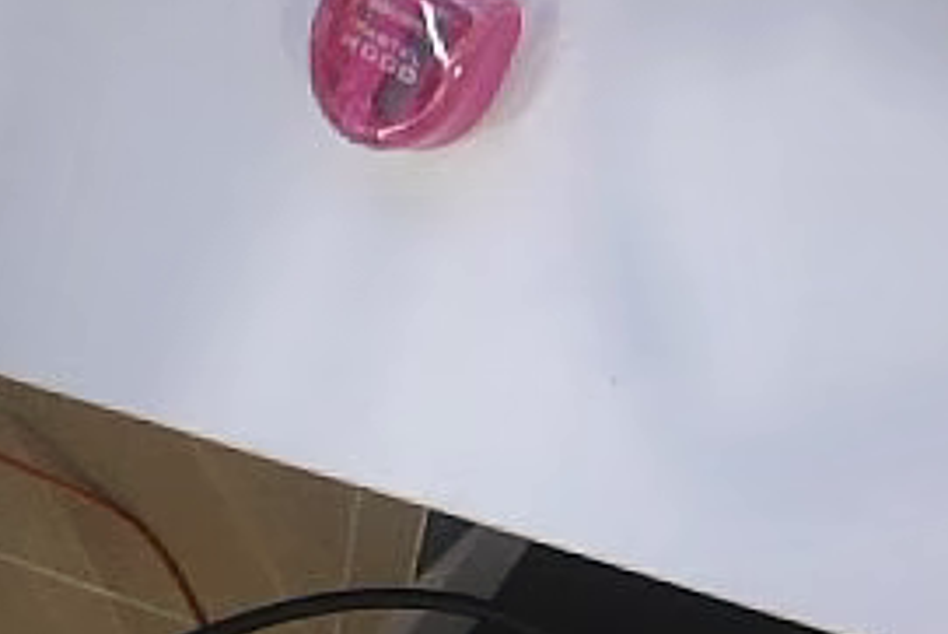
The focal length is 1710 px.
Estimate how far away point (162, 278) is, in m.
0.383
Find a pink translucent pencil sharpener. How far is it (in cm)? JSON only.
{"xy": [421, 19], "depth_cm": 33.0}
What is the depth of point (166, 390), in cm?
38.7
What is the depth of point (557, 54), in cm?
33.7
